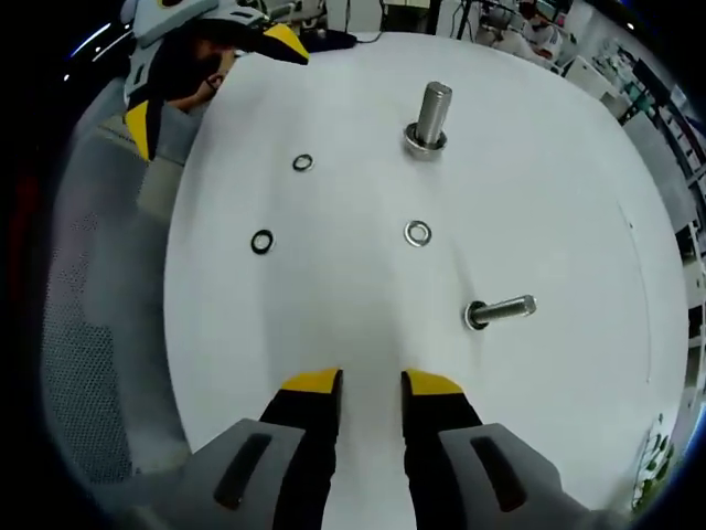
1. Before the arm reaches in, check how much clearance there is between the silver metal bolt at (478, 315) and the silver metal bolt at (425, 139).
11 cm
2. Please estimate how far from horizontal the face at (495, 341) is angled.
0°
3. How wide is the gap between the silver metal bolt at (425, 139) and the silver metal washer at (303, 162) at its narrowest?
7 cm
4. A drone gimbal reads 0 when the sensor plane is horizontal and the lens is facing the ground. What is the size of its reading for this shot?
17°
